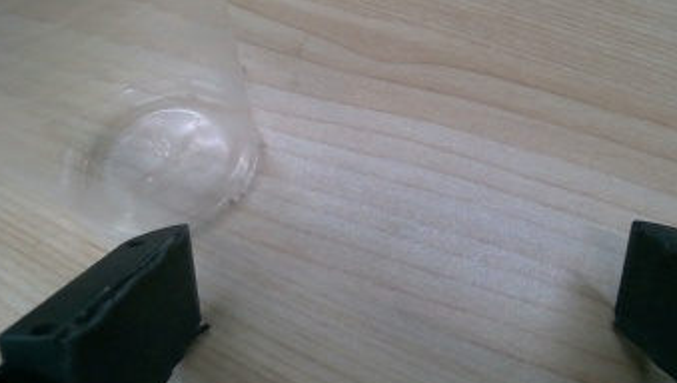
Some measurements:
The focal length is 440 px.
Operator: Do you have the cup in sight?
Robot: yes
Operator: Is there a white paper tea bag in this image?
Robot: no
